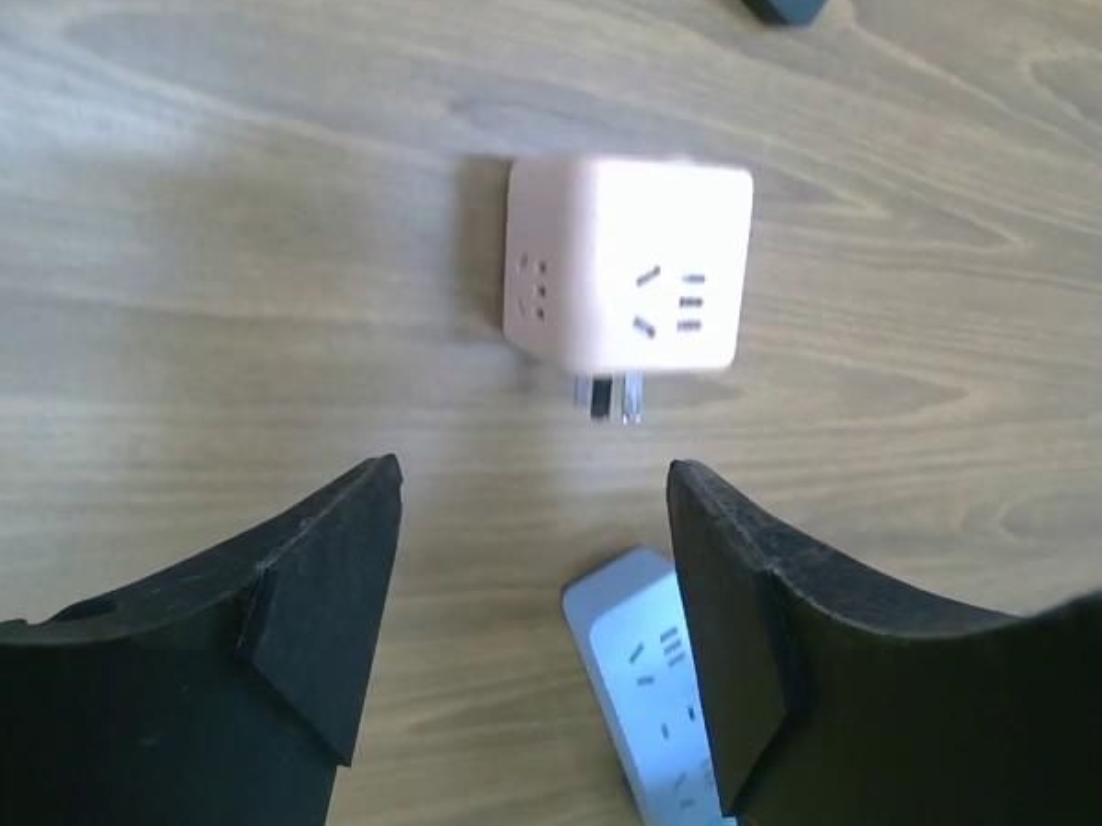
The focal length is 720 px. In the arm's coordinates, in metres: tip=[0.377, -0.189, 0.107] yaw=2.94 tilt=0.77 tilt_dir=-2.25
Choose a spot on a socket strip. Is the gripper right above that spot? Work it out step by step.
Socket strip: pixel (624, 613)
Going straight down, the gripper lands at: (427, 389)
Error right in the picture ≈ 0.061 m
Error up in the picture ≈ -0.083 m
Picture right, in the arm's axes = (cos(yaw), sin(yaw)) = (cos(2.94), sin(2.94)) = (-0.980, 0.200)
Picture up, in the arm's axes = (-sin(yaw), cos(yaw)) = (-0.200, -0.980)
Move = error right × picture right + error up × picture up = 0.061 × (-0.980, 0.200) + (-0.083) × (-0.200, -0.980) = (-0.043, 0.094) m
Target = tip + move = (0.377, -0.189) + (-0.043, 0.094) = (0.334, -0.095) m
Distance to move = √((-0.043)² + 0.094²) = 0.103 m
Lined up (within 0.02 m)? 0.103 ≥ 0.02, so no
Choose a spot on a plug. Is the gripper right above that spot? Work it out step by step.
Plug: pixel (624, 247)
Going straight down, the gripper lands at: (427, 389)
Error right in the picture ≈ 0.039 m
Error up in the picture ≈ 0.046 m
Picture right, in the arm's axes = (cos(yaw), sin(yaw)) = (cos(2.94), sin(2.94)) = (-0.980, 0.200)
Picture up, in the arm's axes = (-sin(yaw), cos(yaw)) = (-0.200, -0.980)
Move = error right × picture right + error up × picture up = 0.039 × (-0.980, 0.200) + 0.046 × (-0.200, -0.980) = (-0.047, -0.037) m
Target = tip + move = (0.377, -0.189) + (-0.047, -0.037) = (0.330, -0.226) m
Distance to move = √((-0.047)² + (-0.037)²) = 0.060 m
Lined up (within 0.02 m)? 0.060 ≥ 0.02, so no
